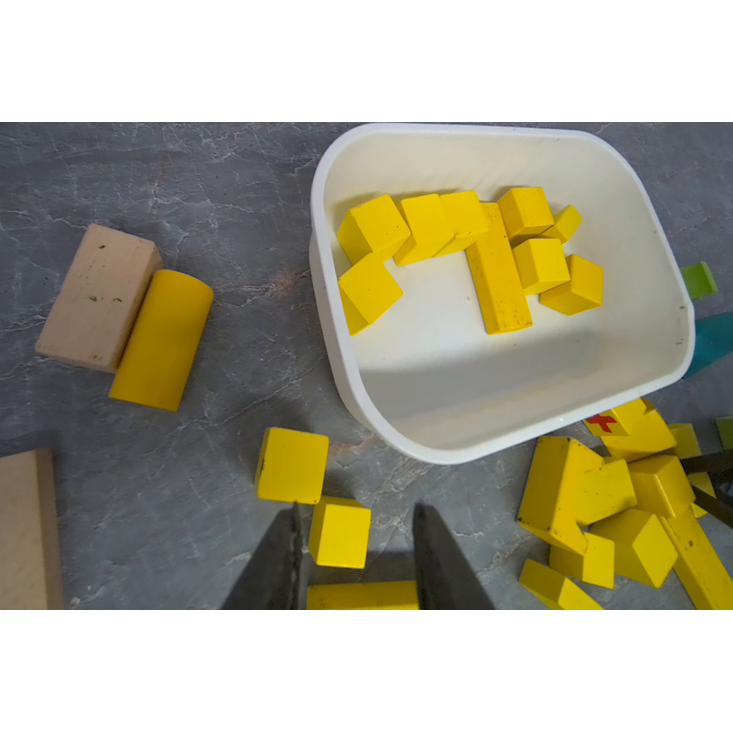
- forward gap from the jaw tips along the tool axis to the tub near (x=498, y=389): 143 mm
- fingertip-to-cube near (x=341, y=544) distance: 89 mm
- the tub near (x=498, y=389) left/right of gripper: right
